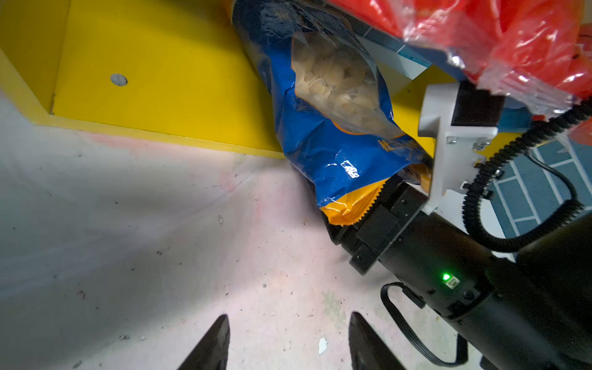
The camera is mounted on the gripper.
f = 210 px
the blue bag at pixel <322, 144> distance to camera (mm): 139
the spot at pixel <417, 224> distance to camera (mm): 141
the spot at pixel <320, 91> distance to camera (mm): 177
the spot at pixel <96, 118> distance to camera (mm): 140
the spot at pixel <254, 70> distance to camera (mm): 218
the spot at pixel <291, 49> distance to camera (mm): 173
